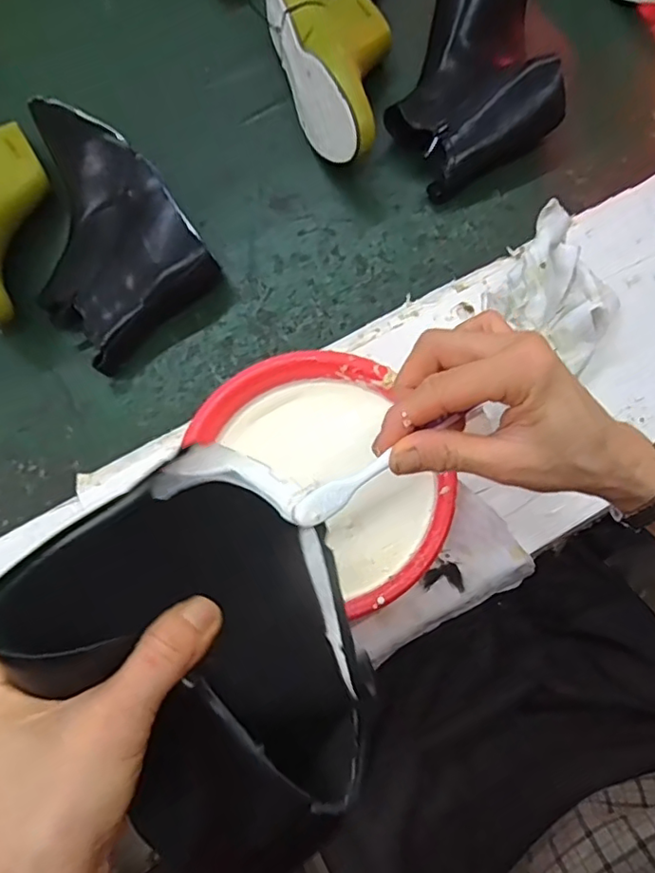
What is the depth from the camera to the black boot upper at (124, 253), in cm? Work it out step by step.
Opposite edges: (29, 102), (201, 297)
Actual size parallel to the image plane ≈ 24.5 cm
Size in pixels = √((201 − 29)² + (297 − 102)²) = 260 px
Focal length ≈ 580 px
Distance from the camera = focal length × actual size / size in pixels = 580 × 24.5 / 260 = 54.7 cm
